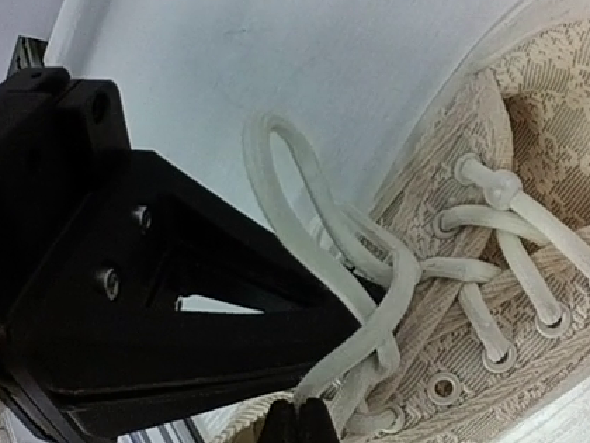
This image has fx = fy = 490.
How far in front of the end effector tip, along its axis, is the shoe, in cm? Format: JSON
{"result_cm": 4.3}
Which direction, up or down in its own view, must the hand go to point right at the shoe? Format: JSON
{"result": "up"}
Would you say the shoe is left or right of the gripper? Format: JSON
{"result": "right"}
